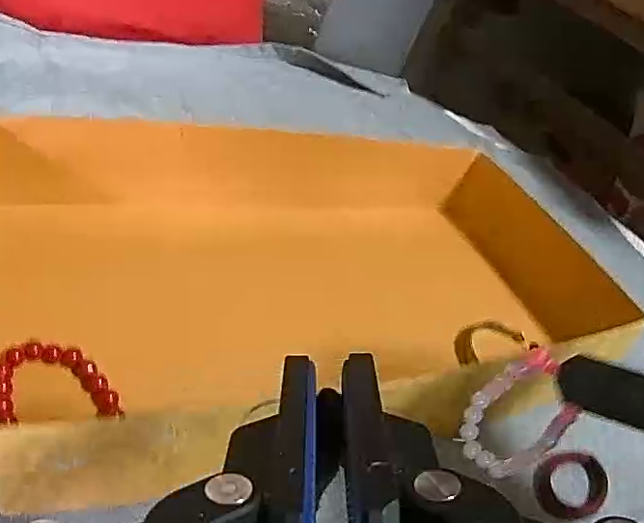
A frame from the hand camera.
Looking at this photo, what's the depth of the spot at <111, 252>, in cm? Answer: 32.3 centimetres
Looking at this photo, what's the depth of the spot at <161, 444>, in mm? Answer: 194 millimetres
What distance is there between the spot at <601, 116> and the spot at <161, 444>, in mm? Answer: 938 millimetres
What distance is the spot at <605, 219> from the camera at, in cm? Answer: 62.0 centimetres
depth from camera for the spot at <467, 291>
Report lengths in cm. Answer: 40.5 centimetres
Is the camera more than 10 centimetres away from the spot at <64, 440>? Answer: yes
